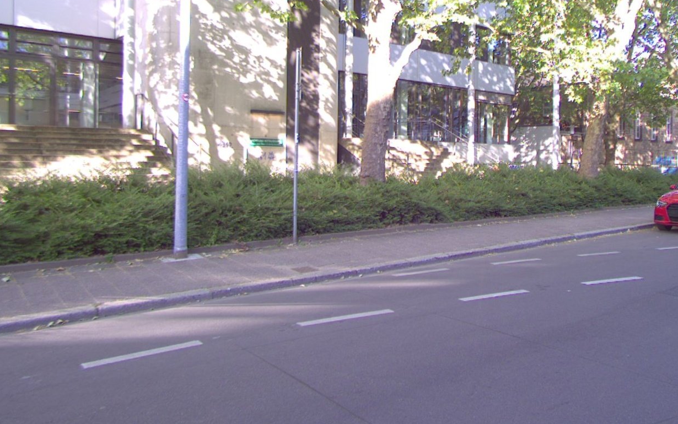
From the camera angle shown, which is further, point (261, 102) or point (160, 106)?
point (261, 102)

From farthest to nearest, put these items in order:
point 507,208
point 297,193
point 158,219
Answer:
1. point 507,208
2. point 297,193
3. point 158,219

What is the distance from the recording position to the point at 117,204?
336 inches

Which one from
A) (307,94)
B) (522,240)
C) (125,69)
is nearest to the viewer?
(522,240)

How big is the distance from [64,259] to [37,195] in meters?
1.41

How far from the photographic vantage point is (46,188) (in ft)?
27.5

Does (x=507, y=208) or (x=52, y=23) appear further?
(x=52, y=23)

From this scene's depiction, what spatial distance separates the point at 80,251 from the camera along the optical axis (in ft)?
25.3

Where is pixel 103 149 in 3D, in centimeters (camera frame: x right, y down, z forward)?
(-621, -161, 1474)

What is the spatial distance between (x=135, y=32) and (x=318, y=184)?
33.9 feet

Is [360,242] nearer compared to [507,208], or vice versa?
[360,242]

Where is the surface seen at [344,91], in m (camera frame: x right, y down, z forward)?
(0.24, -4.53, 21.18)

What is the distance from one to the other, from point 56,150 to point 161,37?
462cm

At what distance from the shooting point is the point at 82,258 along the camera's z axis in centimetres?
759

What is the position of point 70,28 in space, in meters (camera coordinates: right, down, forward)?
(-9.15, -6.03, 18.73)

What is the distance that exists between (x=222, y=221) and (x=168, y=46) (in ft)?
30.8

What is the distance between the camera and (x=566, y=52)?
16.5 m

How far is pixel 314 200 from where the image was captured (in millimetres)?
10195

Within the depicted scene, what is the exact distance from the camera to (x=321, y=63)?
753 inches

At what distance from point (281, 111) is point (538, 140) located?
99.3ft

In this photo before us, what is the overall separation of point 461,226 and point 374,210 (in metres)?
2.22

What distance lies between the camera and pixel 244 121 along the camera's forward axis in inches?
692

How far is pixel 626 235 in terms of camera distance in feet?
38.1
